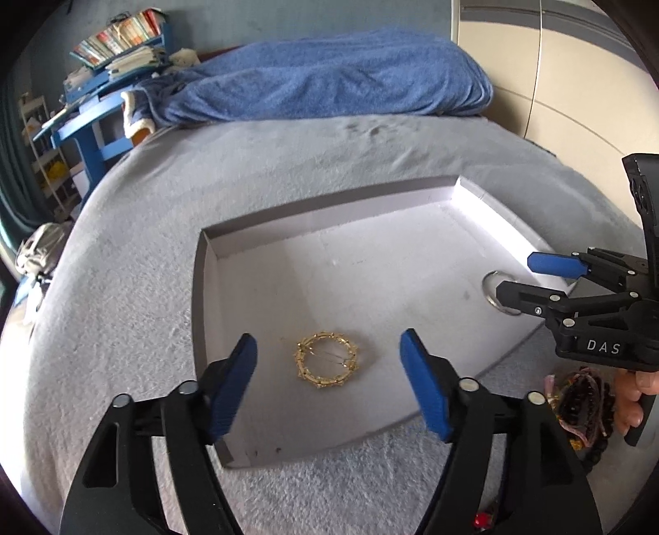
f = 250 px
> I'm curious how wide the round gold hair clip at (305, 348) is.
3.8 centimeters
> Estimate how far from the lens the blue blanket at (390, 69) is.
69.0 centimeters
